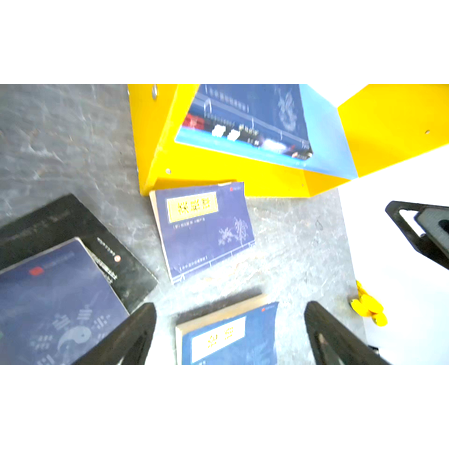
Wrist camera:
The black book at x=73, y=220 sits 20.1 cm from the gripper's fingertips.
